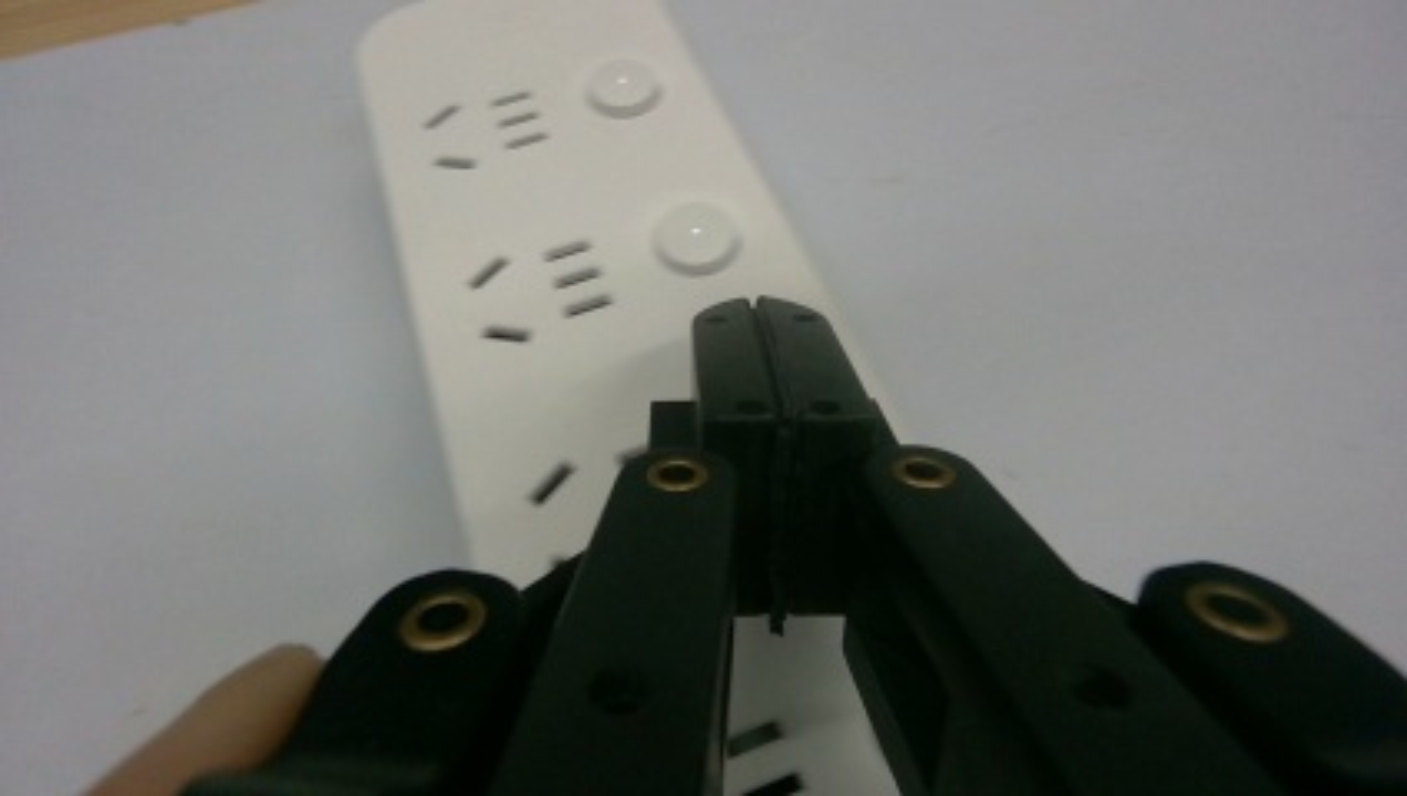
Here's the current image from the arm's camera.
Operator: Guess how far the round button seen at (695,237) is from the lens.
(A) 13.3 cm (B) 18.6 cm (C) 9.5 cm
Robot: A
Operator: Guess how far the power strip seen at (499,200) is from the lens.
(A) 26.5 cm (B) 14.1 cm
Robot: B
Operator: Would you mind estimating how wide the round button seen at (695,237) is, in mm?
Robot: 15 mm.
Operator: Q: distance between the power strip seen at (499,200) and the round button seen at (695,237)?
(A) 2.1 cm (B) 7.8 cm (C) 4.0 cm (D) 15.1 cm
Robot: C
